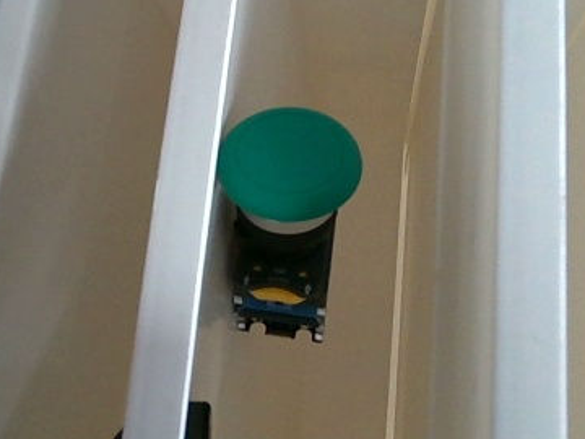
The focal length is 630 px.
**Question:** distance from camera to pixel (465, 10)? Roughly is fine.
**Answer:** ~174 millimeters

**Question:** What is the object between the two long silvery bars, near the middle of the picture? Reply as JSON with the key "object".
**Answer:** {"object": "push button"}

**Question:** Find the distance between pixel (239, 166) and the camera. Roughly is fine.
**Answer:** ~159 millimeters

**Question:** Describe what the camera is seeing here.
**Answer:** A push button with a broad green cap and a black body rests against a plain beige background. Long silvery bars run up and down the picture on both sides of it. Part of a dark object also shows near the bottom edge, to the left.

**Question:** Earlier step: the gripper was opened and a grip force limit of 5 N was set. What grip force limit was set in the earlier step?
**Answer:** The grip force limit was set to 5 N.

**Question:** From this vantage point, how far off is the green-capped button at (290, 163)? Roughly is fine.
**Answer:** ~165 millimeters

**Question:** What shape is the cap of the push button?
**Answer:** Round, like a disc

